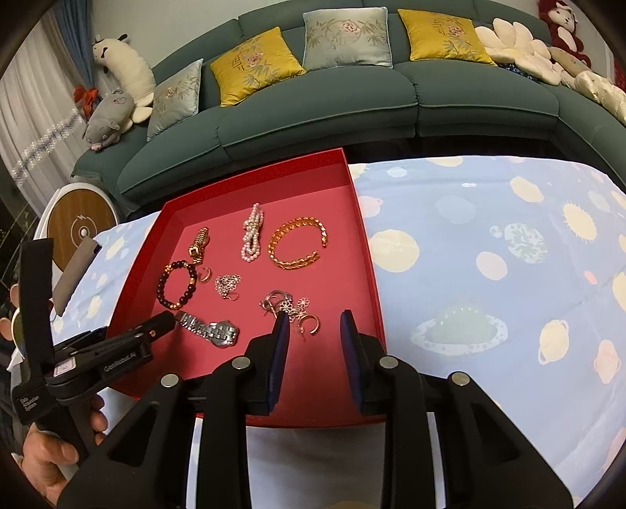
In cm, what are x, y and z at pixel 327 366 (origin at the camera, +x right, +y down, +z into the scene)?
(1.0, 7.6, 15.1)

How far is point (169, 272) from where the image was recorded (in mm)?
252

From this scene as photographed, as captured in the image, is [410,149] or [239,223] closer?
[239,223]

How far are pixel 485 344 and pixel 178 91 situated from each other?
4.851 feet

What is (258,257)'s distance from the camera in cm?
23.2

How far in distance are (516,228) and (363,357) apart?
21.0cm

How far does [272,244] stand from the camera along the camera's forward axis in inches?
9.17

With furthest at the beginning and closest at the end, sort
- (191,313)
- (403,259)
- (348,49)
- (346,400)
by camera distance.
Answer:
(348,49), (191,313), (403,259), (346,400)

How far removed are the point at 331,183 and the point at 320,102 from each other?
1.844ft

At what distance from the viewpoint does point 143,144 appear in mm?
1044

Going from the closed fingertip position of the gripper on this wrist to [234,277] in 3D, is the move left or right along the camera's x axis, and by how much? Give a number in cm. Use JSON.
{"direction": "left", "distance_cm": 7.7}

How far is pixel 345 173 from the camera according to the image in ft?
0.83

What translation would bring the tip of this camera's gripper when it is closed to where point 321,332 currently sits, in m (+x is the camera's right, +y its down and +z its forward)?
(0.005, 0.021, 0.039)

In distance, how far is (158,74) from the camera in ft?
3.40

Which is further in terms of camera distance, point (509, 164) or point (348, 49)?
point (348, 49)

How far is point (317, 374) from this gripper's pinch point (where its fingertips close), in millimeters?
49

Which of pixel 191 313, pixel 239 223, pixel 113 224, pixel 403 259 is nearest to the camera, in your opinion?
pixel 403 259

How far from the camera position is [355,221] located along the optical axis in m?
0.23

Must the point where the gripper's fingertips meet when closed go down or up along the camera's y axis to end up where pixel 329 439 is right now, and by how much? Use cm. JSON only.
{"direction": "down", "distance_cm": 8.0}

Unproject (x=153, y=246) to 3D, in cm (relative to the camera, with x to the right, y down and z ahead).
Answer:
(-19.1, -0.9, 24.1)

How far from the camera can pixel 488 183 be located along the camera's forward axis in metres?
0.21

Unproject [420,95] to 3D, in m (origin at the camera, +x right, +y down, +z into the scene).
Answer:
(0.340, -0.503, 0.590)

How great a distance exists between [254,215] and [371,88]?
0.66 meters

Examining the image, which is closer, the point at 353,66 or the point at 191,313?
the point at 191,313

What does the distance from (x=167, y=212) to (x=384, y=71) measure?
0.86 meters

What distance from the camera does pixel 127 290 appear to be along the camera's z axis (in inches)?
7.59

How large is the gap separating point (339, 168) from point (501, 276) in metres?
0.19
